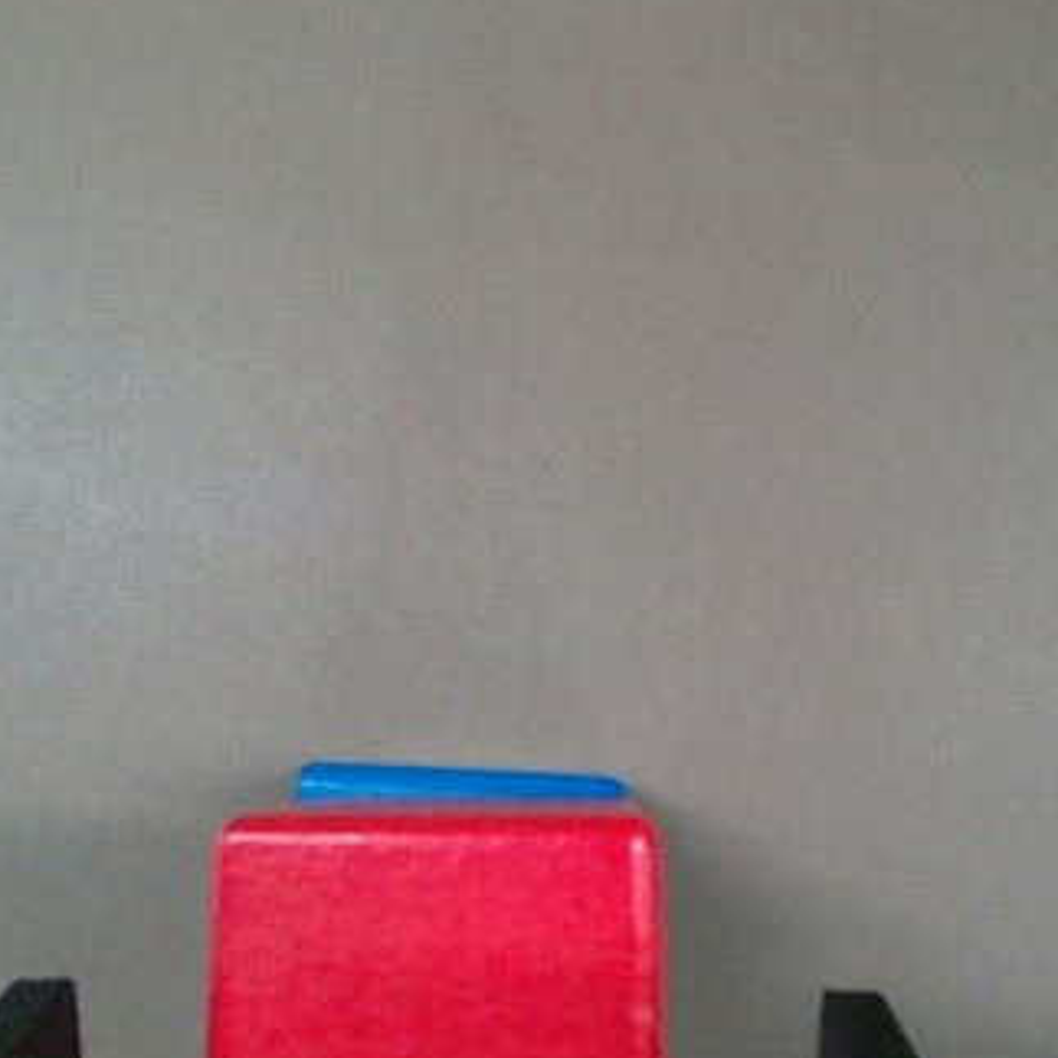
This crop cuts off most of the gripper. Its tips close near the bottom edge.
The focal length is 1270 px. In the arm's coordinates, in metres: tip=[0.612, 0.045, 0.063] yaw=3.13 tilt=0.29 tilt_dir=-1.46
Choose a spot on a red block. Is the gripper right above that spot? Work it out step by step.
Red block: pixel (430, 1053)
Going straight down, the gripper lands at: (461, 1023)
Offset right in the picture ≈ 0.000 m
Offset up in the picture ≈ 0.002 m
Picture right, in the arm's axes = (cos(yaw), sin(yaw)) = (cos(3.13), sin(3.13)) = (-1.000, 0.012)
Picture up, in the arm's axes = (-sin(yaw), cos(yaw)) = (-0.012, -1.000)
Move = offset right · picture right + offset up · picture up = 0.000 · (-1.000, 0.012) + 0.002 · (-0.012, -1.000) = (0.000, -0.002) m
Target = tip + move = (0.612, 0.045) + (0.000, -0.002) = (0.612, 0.043) m
Length of the move = √(0.000² + (-0.002)²) = 0.002 m
Lined up (within 0.02 m)? 0.002 < 0.02, so yes
